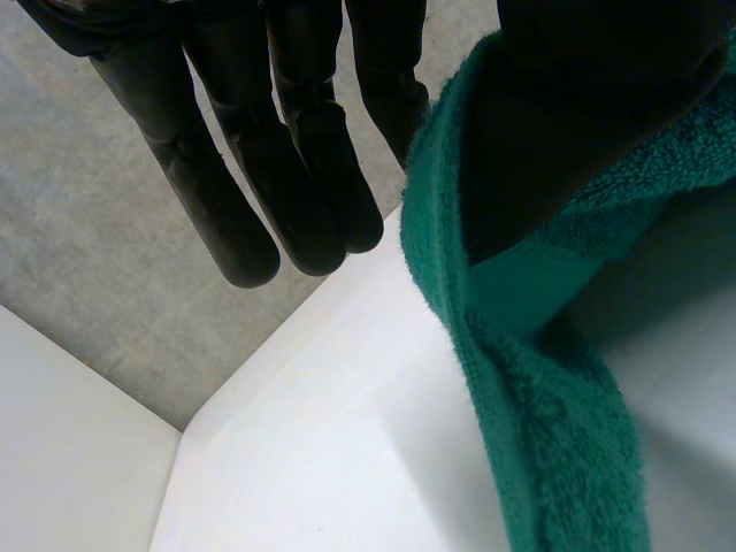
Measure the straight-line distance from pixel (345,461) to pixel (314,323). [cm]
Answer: About 28.1 cm.
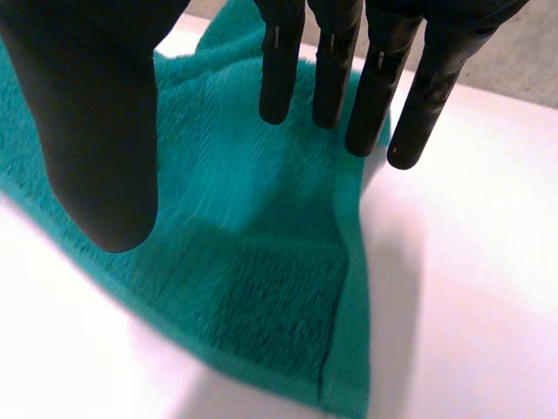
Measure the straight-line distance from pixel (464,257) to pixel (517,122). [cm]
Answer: About 35.0 cm.
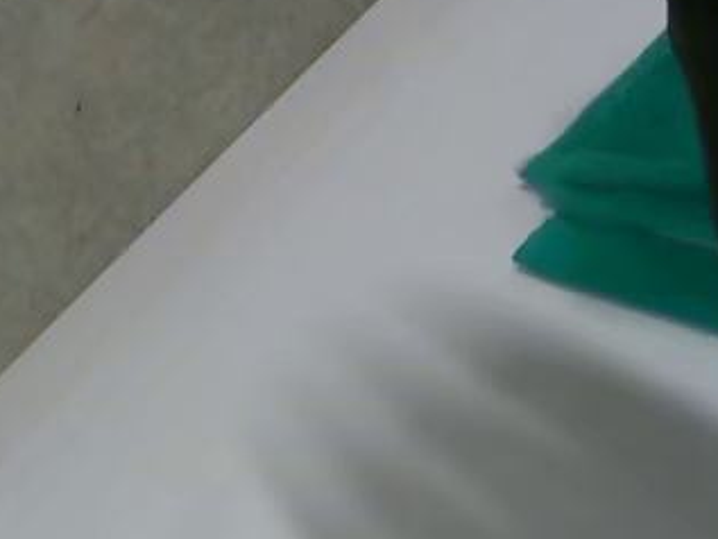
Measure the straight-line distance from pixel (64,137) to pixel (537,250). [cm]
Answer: About 44.6 cm.
